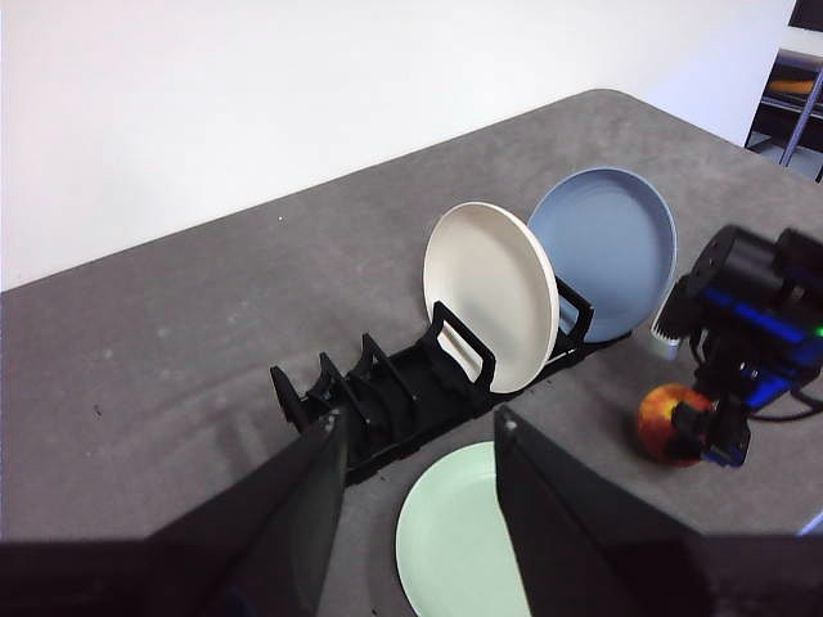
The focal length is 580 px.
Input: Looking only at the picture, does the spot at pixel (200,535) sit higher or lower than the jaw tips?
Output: In the picture, the spot at pixel (200,535) appears lower than the jaw tips.
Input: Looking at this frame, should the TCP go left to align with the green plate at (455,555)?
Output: no
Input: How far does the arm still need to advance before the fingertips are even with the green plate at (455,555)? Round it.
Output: About 29 centimeters, forward only.
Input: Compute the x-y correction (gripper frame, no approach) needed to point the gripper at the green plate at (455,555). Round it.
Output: Go 3 centimeters to the right and 31 centimeters down.
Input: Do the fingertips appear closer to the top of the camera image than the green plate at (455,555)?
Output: Yes.
